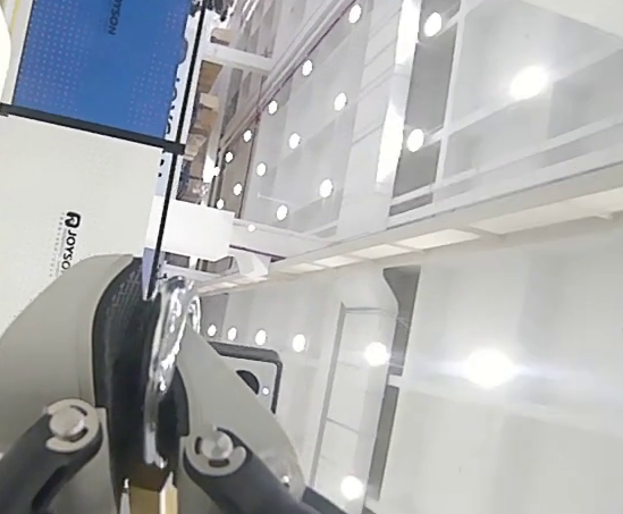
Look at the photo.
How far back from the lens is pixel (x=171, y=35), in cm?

325.0 cm or so.

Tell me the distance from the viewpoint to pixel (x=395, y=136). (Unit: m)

It's 9.922 m away.

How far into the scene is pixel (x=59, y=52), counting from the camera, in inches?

The depth is 118.2 in.

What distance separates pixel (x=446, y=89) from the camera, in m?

That's 9.700 m.

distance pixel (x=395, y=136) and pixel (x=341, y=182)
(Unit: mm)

Best guess: 1277 mm.

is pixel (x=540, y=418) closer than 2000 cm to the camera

yes

